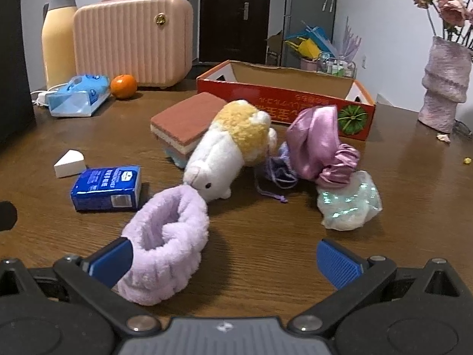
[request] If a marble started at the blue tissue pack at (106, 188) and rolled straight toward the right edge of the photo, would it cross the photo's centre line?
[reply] Yes
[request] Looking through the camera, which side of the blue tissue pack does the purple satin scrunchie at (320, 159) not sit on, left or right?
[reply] Left
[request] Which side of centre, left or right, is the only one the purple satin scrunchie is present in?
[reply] Right
